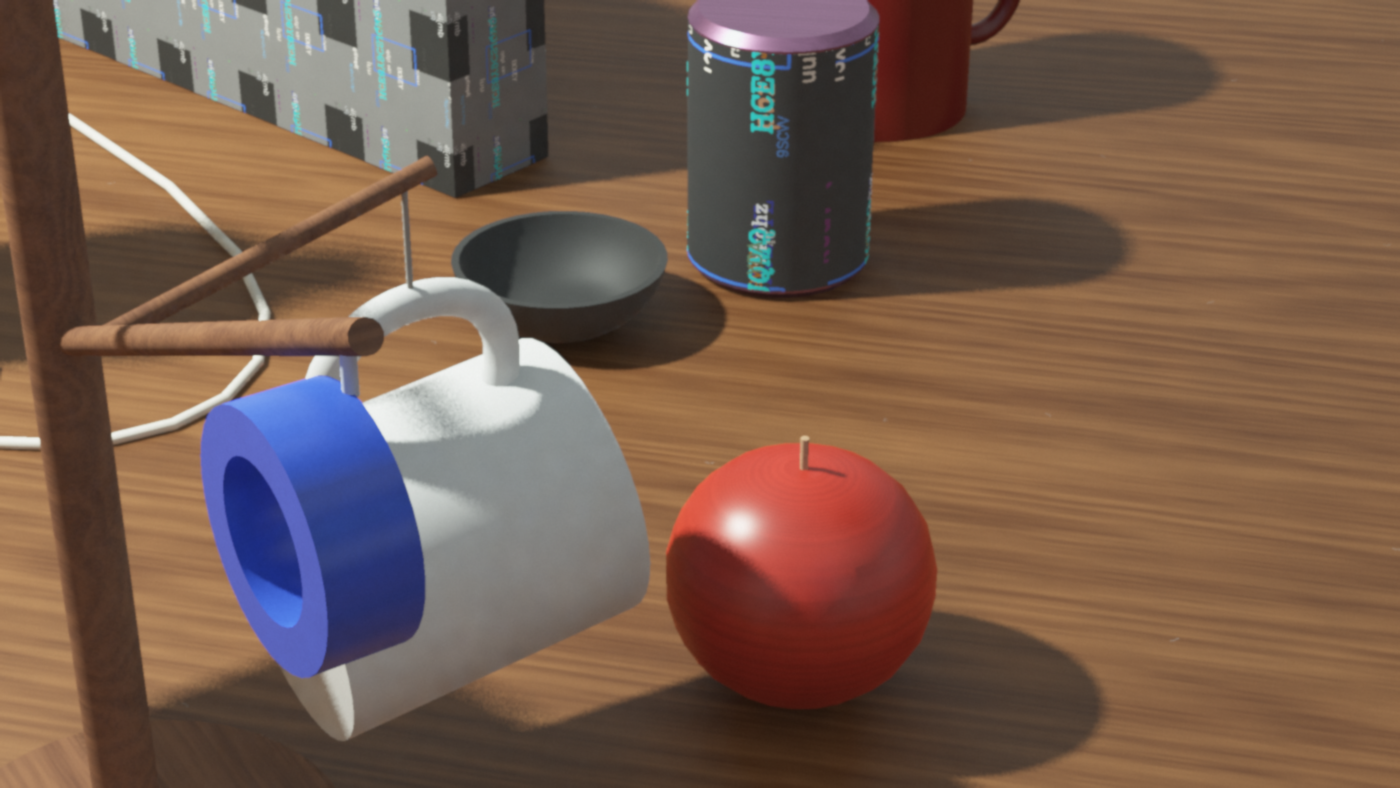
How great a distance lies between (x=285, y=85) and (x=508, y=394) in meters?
0.482

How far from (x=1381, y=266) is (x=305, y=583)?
676mm

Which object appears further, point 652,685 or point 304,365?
point 304,365

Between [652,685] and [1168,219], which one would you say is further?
[1168,219]

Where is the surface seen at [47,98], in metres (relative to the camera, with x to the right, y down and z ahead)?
(-0.146, -0.066, 0.541)

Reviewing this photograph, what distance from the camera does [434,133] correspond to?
40.73 inches

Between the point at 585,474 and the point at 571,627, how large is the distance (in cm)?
4.6

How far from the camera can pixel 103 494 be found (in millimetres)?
593

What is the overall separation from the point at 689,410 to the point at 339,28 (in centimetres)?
27.7

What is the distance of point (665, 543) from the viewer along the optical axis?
81.1 cm

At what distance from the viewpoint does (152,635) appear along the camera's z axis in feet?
2.505

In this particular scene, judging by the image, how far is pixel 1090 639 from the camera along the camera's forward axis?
76.4 centimetres

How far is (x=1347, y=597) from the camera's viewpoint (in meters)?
0.785

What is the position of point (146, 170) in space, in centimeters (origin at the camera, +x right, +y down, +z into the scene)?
(-24.1, -9.7, 105.8)

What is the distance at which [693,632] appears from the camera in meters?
0.709

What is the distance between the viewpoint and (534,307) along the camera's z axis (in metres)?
0.899

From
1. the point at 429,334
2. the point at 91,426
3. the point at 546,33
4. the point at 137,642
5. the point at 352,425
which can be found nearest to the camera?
the point at 352,425
